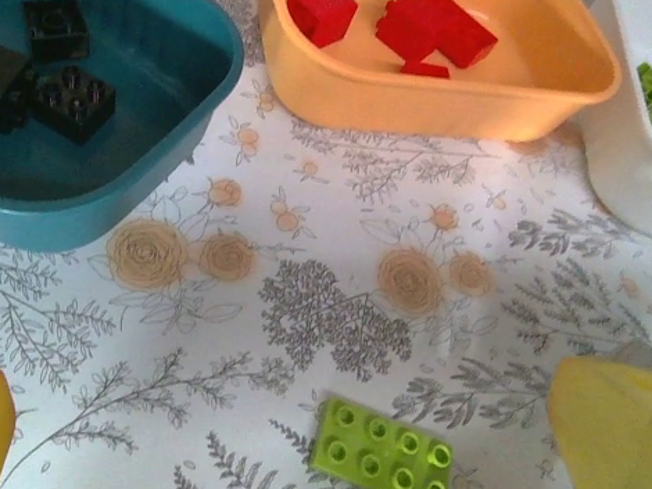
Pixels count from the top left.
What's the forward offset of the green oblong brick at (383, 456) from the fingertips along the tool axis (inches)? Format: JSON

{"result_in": 3.8}

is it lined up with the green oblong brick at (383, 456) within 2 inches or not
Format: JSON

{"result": false}

